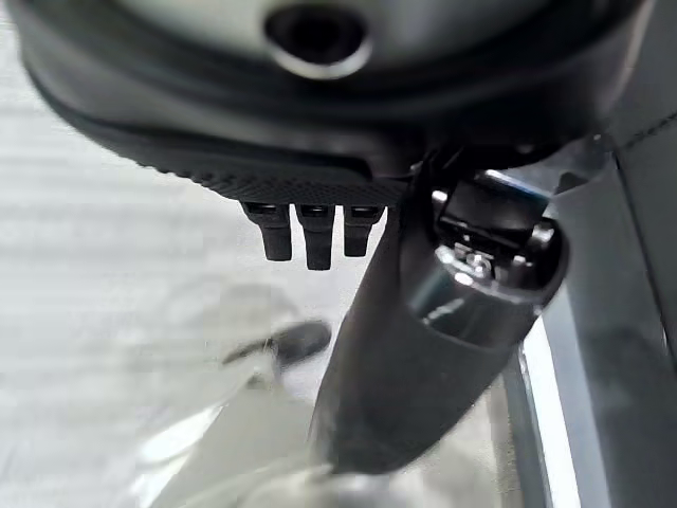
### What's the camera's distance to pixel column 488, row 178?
0.069 m.

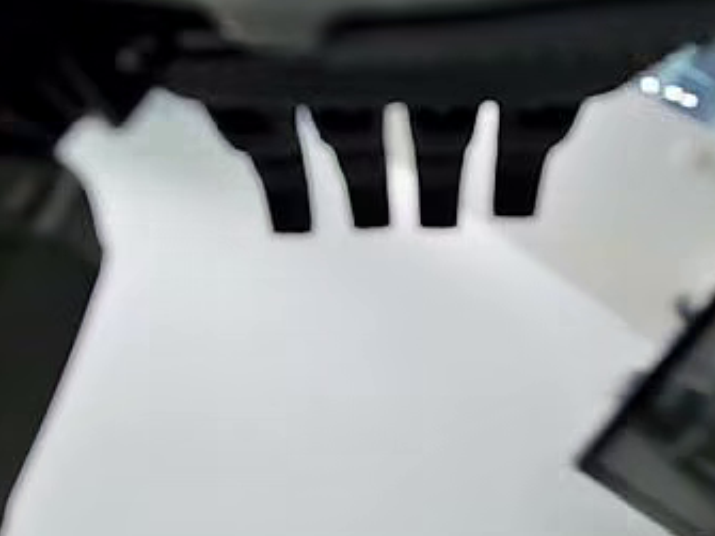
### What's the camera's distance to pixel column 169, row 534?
0.701 m.

